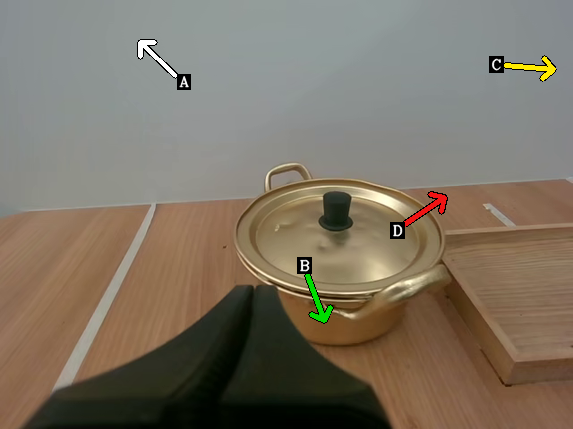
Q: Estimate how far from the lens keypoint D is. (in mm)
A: 485 millimetres
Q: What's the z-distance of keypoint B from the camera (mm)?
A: 250 millimetres
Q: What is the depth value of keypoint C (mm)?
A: 442 millimetres
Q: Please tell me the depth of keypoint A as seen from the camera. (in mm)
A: 391 millimetres
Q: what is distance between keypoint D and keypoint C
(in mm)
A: 208 millimetres
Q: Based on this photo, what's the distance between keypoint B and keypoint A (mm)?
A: 360 millimetres
